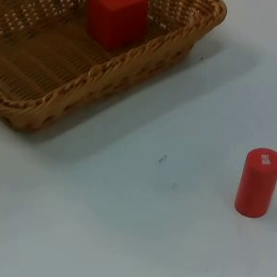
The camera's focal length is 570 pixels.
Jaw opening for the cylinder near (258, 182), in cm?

2.8

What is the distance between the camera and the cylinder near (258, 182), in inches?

18.9

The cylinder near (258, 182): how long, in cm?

6.6

